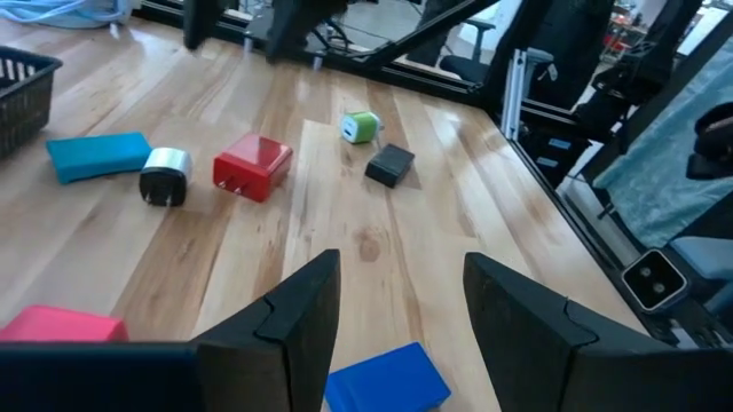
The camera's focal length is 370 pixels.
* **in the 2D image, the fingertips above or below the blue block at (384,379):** above
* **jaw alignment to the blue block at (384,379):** 0.2 cm left / 10.0 cm down
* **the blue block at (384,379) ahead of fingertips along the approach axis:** 6.1 cm
